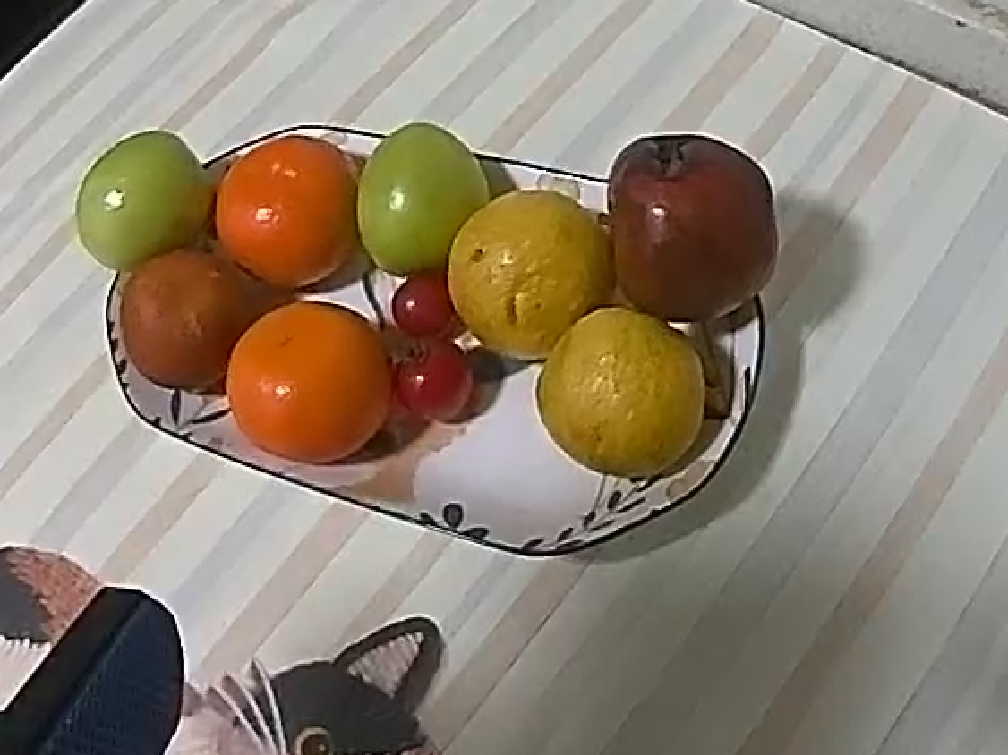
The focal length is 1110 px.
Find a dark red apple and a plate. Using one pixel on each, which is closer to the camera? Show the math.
Dark red apple: pixel (695, 222), depth ≈ 36.9 cm
Plate: pixel (486, 480), depth ≈ 40.7 cm
Comparison: 36.9 < 40.7
Closer: dark red apple
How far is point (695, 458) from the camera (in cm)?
38.9
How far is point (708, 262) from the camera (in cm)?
37.4
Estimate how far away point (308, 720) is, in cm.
37.2
